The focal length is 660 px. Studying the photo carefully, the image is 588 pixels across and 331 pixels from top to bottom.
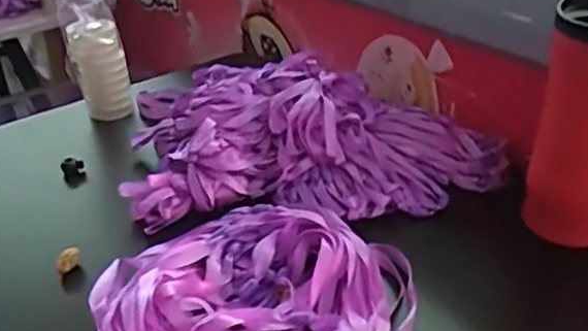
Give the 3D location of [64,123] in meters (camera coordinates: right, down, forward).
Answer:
(-0.257, -0.048, 0.754)

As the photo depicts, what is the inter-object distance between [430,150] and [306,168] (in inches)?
4.81

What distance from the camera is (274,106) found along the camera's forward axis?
61.6 centimetres

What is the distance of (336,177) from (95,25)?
1.004ft

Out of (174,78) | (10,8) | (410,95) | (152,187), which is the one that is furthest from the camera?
(10,8)

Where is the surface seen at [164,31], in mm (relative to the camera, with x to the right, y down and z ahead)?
(-217, -226, 1120)

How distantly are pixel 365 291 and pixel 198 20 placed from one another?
78.9 centimetres

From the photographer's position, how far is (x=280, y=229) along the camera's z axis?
49.6cm

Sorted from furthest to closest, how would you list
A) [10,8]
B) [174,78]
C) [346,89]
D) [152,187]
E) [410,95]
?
[10,8] > [174,78] > [410,95] > [346,89] > [152,187]

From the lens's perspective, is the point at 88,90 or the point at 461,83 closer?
the point at 461,83

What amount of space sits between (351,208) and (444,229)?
0.325ft

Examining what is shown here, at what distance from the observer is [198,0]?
3.582 feet

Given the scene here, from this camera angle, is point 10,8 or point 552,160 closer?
point 552,160

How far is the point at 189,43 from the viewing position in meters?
1.134

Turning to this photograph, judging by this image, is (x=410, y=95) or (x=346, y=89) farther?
(x=410, y=95)

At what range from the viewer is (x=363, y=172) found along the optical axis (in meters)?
0.580

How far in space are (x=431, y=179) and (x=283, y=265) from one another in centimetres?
19.0

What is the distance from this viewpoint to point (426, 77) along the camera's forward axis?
70.9 centimetres

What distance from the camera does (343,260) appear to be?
1.504ft

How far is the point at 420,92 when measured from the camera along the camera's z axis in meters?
0.722

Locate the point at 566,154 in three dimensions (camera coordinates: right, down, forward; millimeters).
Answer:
(206, -8, 486)

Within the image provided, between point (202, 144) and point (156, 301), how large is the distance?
0.574 ft

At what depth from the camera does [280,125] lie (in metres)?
0.609
